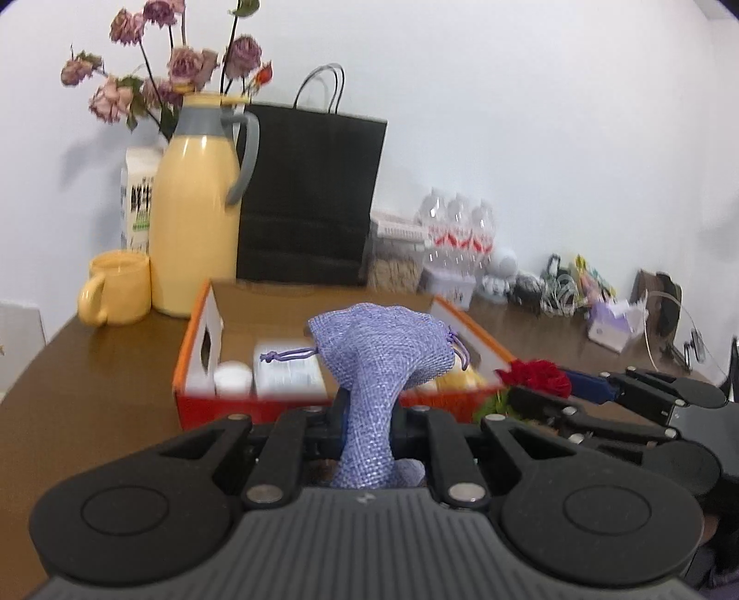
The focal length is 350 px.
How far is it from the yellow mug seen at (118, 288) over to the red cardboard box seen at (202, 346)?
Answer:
18.9 centimeters
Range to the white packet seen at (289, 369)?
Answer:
31.2 centimeters
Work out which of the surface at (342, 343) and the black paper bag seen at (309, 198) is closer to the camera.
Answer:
the surface at (342, 343)
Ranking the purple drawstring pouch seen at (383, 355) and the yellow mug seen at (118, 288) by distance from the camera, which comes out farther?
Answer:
the yellow mug
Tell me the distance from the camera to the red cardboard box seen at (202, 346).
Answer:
31.3 centimeters
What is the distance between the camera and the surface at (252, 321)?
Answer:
44.4 centimeters
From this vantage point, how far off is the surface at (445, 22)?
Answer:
56.2 centimeters
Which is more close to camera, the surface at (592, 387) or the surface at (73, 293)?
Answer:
the surface at (592, 387)
